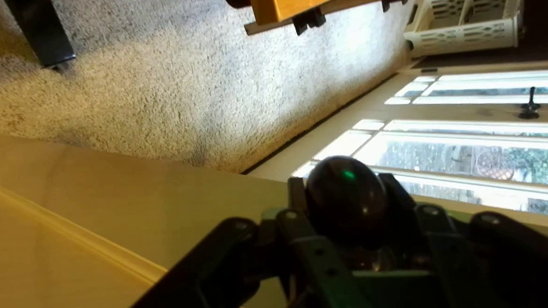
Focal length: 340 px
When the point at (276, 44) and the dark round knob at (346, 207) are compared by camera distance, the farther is the point at (276, 44).
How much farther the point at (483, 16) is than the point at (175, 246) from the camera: 2134 millimetres.
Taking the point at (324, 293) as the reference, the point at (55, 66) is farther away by 800 millimetres.
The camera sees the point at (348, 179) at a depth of 143 millimetres.
